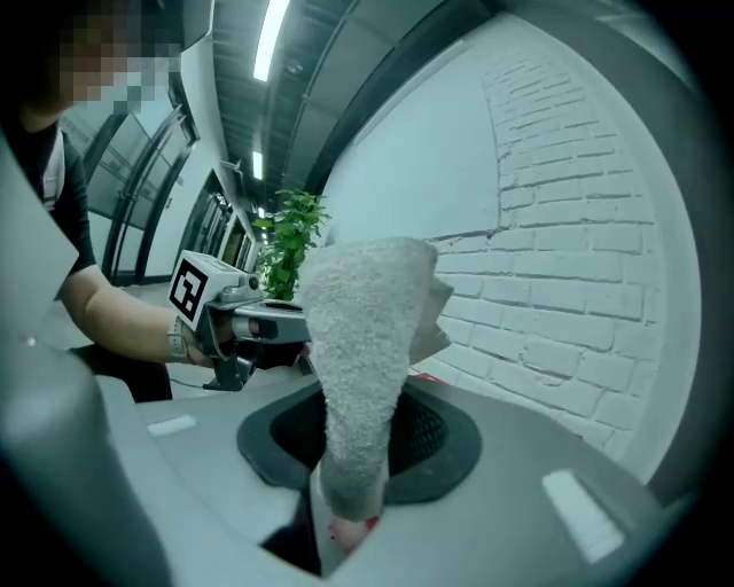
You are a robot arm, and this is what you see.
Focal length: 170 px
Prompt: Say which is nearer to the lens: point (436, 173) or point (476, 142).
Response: Point (476, 142).

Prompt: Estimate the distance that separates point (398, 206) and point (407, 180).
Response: About 149 mm.

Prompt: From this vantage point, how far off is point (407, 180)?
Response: About 767 mm.

